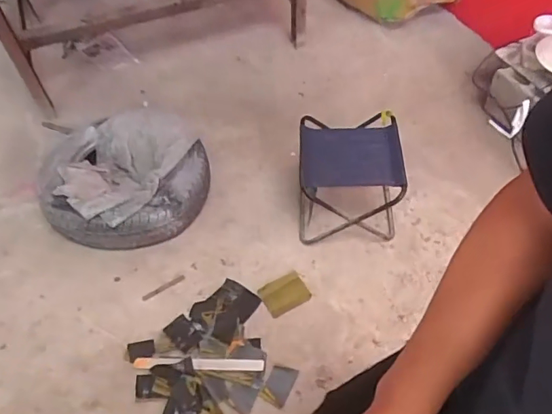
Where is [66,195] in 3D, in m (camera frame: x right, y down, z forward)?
(-0.632, -0.036, 1.468)

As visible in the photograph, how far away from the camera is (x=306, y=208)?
1.639 meters

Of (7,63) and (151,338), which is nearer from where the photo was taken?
(151,338)

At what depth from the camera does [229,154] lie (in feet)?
6.026

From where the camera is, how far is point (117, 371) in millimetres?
1328

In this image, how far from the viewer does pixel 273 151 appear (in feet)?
6.074

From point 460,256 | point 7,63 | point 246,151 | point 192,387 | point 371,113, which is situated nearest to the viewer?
point 460,256

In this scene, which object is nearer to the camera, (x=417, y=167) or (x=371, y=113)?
(x=417, y=167)

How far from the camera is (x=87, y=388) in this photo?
130.0 cm

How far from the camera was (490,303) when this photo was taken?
1.178 feet

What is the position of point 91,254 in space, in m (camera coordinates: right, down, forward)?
(-0.594, 0.152, 1.560)

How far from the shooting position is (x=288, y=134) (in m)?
1.915

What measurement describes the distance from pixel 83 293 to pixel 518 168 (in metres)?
1.618

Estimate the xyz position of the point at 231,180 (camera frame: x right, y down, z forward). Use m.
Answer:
(-0.162, -0.095, 1.754)

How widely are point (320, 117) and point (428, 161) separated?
1.939ft

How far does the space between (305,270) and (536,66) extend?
3.969 ft

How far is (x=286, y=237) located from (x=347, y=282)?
0.913ft

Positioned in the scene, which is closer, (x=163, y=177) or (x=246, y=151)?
(x=163, y=177)

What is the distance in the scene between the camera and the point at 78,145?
5.658ft

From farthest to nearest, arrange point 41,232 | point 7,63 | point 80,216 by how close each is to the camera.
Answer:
point 7,63 > point 41,232 > point 80,216

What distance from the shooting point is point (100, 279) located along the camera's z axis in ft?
4.966

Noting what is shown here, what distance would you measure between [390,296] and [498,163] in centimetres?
77.9

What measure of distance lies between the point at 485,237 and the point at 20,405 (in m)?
1.314
